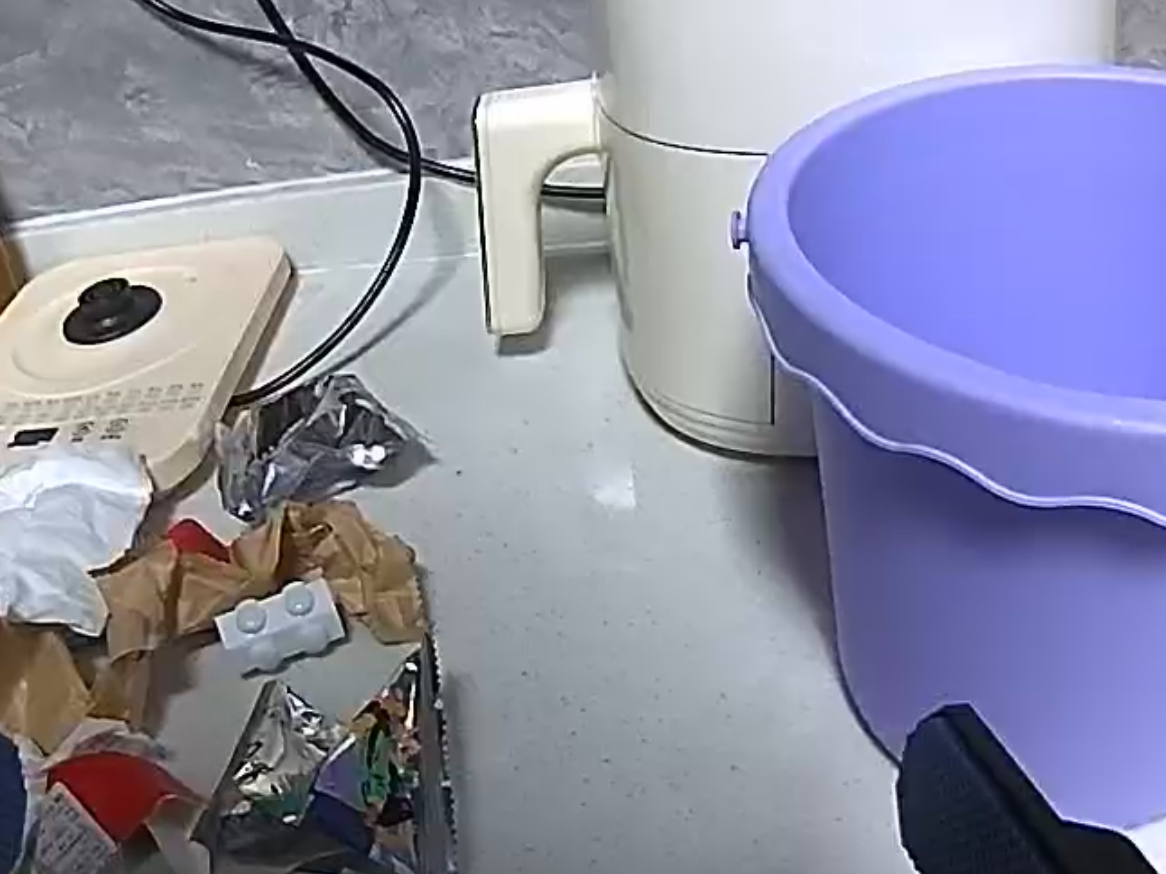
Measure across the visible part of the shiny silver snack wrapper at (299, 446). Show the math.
True span ~ 7.6 cm
Edges: (216, 481), (388, 410)
Span in pixels = sqrt((388 - 216)**2 + (481 - 410)**2) = 186 px
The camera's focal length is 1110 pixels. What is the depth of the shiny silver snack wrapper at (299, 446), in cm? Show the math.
Depth = focal length * true span / span in pixels = 1110 * 7.6 / 186 = 45.4 cm
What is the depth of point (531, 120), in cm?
44.7
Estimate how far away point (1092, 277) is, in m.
0.322
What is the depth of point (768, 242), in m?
0.249
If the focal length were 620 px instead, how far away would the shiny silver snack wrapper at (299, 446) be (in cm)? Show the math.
Depth = focal length * true span / span in pixels = 620 * 7.6 / 186 = 25.3 cm
